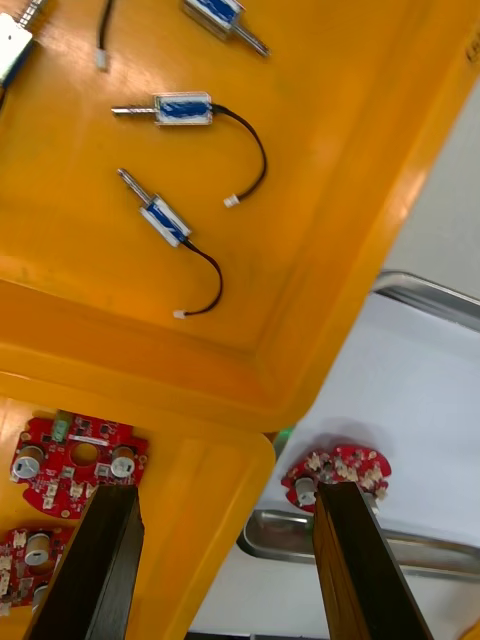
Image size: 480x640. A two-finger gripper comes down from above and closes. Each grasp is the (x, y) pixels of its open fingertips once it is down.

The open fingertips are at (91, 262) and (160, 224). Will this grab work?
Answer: No

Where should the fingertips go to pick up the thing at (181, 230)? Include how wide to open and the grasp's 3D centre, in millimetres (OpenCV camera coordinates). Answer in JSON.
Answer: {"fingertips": [[150, 251], [205, 223]], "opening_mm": 39, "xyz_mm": [-33, -46, 247]}

